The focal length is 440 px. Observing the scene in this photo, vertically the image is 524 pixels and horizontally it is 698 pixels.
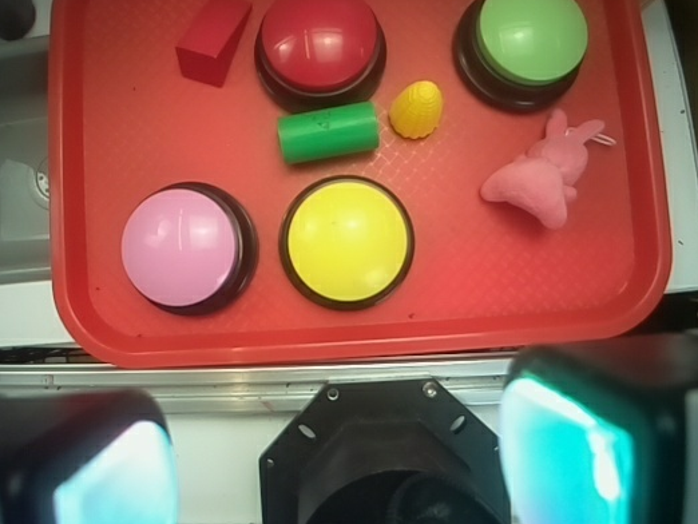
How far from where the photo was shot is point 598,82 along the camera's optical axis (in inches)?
11.94

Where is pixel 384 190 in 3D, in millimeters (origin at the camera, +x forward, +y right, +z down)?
(268, 22, -43)

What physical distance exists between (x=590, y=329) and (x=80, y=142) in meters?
0.36

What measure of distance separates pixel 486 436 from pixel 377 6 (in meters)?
0.29

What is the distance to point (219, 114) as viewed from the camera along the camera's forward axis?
0.970 ft

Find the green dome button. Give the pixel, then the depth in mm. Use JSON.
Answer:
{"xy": [531, 32], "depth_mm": 267}

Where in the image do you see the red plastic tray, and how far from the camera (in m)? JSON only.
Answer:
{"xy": [96, 213], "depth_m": 0.291}

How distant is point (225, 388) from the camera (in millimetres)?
286

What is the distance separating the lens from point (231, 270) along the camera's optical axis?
0.26 metres

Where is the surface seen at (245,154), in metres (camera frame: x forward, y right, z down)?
(0.295, -0.070, -0.073)

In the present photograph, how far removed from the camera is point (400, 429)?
0.825ft

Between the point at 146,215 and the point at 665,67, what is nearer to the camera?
the point at 146,215

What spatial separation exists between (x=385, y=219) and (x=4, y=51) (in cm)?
30.5

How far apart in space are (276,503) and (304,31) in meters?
0.28

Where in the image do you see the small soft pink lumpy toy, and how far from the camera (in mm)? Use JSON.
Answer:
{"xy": [544, 177], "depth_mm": 262}

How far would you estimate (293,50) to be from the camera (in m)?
0.26

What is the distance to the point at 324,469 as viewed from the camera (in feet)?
0.76

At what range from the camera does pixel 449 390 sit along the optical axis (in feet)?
0.94
